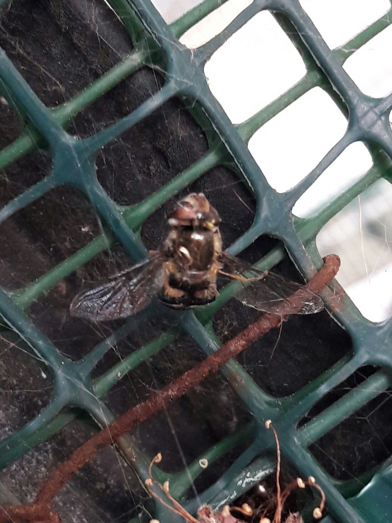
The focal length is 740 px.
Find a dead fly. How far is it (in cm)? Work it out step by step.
Location: (187, 272)
Edge pixels: (74, 297), (317, 295)
Span in the image = sqrt((317 - 74)^2 + (297 - 295)^2) = 243 px
Real span: about 2.1 cm
Distance from the camera = focal length * real span / span in the image = 740 * 2.1 / 243 = 6.4 cm
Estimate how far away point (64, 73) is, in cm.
7.1
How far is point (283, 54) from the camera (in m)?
0.08
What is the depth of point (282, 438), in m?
0.07
